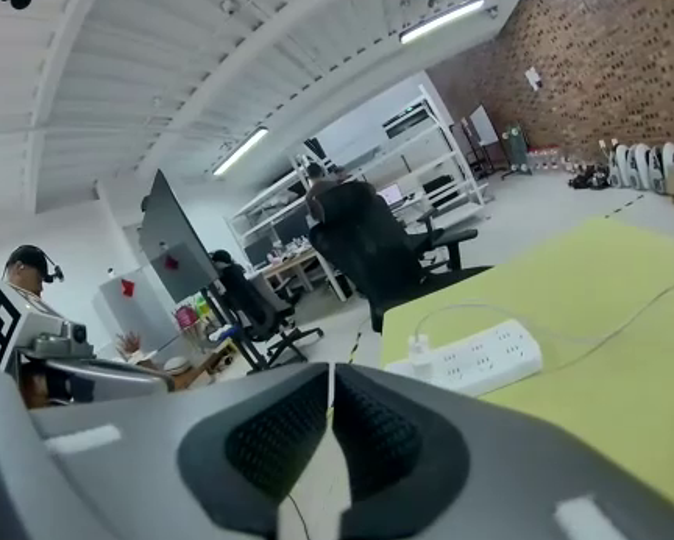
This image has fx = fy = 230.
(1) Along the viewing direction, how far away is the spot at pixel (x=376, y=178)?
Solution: 4.57 m
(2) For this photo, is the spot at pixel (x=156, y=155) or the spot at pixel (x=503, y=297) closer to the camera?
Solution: the spot at pixel (x=503, y=297)
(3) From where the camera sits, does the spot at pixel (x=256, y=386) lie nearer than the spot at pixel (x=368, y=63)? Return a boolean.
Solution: true
